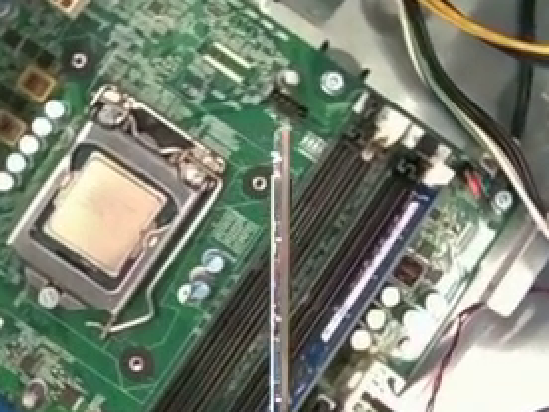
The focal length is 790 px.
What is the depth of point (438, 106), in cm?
28.4
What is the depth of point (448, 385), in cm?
29.1
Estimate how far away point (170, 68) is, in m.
0.273
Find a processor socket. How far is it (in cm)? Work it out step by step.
Pixel: (136, 186)
Opposite edges: (58, 285), (170, 126)
Span in pixels = sqrt((170 - 58)^2 + (285 - 126)^2) = 194 px
Real span ≈ 6.6 cm
Depth = focal length * real span / span in pixels = 790 * 6.6 / 194 = 26.9 cm
